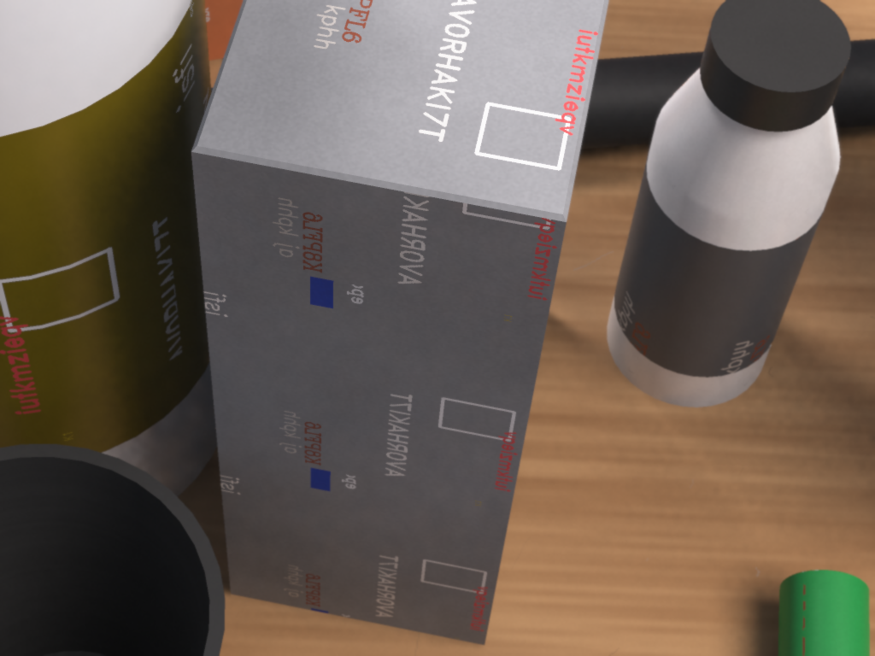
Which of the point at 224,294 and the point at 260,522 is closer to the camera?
the point at 224,294

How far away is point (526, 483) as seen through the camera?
461 mm

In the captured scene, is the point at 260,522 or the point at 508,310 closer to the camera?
the point at 508,310

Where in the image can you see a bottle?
[730, 202]

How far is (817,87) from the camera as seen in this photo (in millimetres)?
382

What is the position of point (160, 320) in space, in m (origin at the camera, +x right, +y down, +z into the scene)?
(-0.059, -0.002, 0.389)

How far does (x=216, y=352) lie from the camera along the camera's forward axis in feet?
1.14

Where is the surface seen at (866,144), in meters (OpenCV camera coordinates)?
(0.123, -0.053, 0.528)

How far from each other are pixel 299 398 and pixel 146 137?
58mm

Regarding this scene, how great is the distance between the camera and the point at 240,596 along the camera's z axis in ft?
1.44

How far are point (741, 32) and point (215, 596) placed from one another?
0.528ft

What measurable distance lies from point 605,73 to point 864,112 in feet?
0.25

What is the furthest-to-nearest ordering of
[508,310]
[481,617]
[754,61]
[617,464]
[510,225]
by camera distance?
1. [617,464]
2. [481,617]
3. [754,61]
4. [508,310]
5. [510,225]

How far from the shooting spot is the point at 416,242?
0.31m

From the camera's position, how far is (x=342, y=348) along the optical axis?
33.9 cm

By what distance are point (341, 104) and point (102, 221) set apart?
6.7 centimetres

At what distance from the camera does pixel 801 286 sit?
499 mm

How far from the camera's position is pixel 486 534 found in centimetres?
38.9
